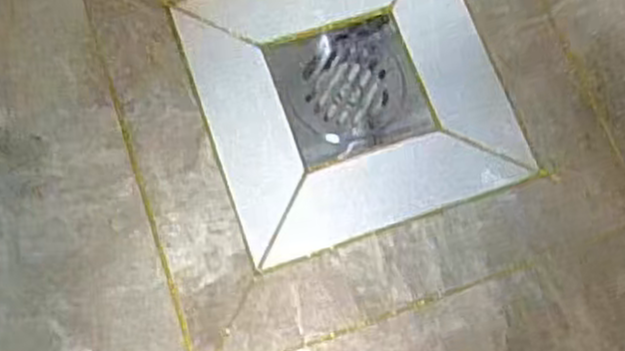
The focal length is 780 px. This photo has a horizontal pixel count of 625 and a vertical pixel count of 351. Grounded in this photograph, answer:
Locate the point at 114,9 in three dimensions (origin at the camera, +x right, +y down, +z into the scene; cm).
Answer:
(-14.5, -12.2, 57.5)

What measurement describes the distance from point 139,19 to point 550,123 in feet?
1.009

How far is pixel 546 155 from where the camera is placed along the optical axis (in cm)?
54.9

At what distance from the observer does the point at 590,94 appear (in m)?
0.562

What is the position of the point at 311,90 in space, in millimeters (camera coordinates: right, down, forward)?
(-1, -62, 568)

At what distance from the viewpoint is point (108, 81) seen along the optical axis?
56.0 centimetres

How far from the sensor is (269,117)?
0.560 m

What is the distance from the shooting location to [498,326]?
1.680 ft

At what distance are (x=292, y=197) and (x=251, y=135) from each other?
0.055 m

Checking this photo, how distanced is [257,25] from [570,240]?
0.894 ft

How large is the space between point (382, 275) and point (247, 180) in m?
0.114

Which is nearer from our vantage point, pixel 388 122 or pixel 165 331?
pixel 165 331

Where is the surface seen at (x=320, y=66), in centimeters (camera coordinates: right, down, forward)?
(0.6, -8.0, 57.3)

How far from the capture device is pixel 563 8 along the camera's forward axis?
0.584 metres

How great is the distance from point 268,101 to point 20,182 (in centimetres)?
17.8

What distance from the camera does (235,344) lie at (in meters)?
0.508

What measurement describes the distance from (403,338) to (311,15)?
246 millimetres

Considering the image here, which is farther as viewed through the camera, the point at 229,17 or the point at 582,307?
the point at 229,17

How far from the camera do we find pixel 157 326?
1.671ft

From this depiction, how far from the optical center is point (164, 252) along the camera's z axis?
1.716 ft

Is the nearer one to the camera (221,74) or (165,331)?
(165,331)
